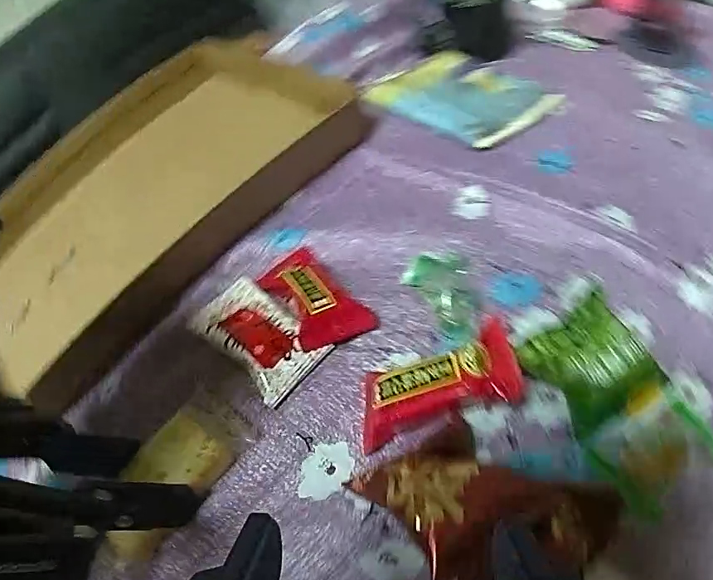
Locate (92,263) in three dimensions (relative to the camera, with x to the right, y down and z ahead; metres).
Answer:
(-0.178, -0.025, 0.315)

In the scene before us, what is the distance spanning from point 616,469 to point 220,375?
0.590 feet

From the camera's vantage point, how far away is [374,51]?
412 mm

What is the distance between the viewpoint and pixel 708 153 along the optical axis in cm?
25.7

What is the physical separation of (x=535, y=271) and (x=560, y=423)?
0.076 meters

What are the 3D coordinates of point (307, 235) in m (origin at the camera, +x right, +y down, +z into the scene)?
(-0.027, -0.031, 0.281)

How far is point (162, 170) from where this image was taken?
358 mm

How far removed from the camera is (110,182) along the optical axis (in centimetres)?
37.1

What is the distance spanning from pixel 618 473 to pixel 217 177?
29.5 cm

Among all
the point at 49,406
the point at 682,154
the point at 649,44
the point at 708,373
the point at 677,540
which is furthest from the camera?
the point at 649,44

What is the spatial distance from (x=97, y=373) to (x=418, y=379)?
0.178 m

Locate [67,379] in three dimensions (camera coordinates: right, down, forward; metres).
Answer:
(-0.154, 0.040, 0.238)

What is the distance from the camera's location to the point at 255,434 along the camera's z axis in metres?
0.213

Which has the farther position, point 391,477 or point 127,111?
point 127,111

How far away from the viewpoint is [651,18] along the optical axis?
14.78 inches

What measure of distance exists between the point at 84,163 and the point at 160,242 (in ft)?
0.503

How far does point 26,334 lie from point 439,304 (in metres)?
0.271

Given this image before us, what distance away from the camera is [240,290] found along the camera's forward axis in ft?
0.868

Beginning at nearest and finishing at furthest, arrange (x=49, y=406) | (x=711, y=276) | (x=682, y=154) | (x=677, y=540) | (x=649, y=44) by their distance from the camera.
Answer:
(x=677, y=540) < (x=711, y=276) < (x=49, y=406) < (x=682, y=154) < (x=649, y=44)

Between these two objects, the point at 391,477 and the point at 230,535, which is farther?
the point at 230,535

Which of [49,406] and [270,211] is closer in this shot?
[49,406]

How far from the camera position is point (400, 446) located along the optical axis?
19.3 centimetres

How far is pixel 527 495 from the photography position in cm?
13.9
